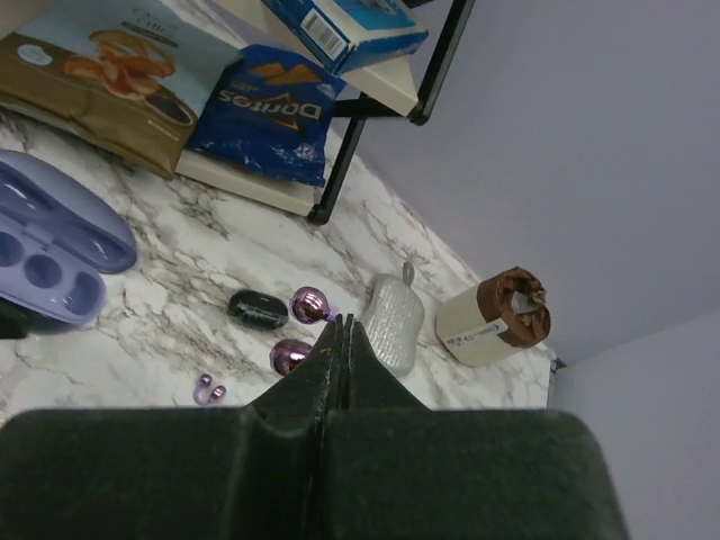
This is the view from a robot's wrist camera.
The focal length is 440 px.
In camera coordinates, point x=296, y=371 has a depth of 10.0 cm.
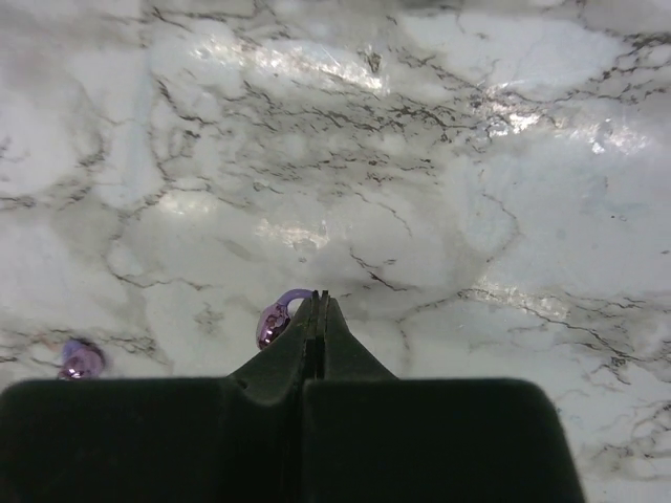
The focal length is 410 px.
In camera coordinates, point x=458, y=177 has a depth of 16.4 cm.
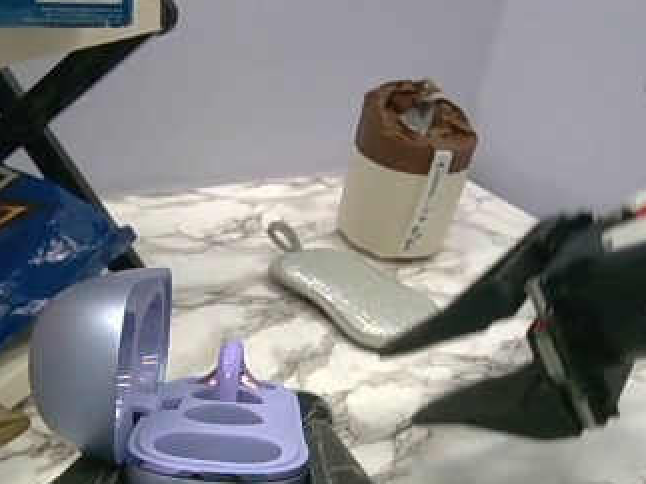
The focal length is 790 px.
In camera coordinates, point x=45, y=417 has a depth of 10.5 cm.
